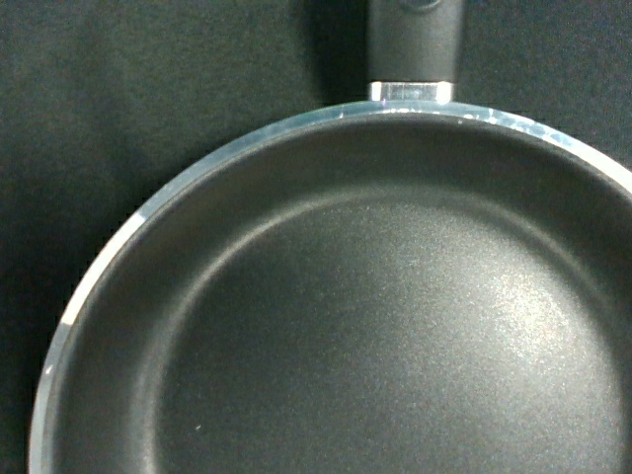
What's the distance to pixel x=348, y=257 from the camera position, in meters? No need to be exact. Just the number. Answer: 0.23
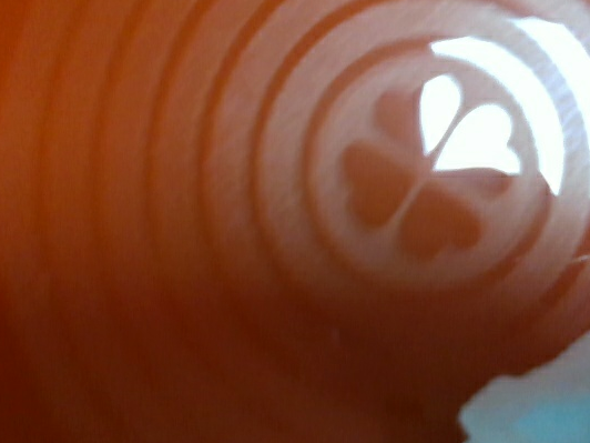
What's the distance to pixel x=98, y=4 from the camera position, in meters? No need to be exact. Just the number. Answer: 0.10
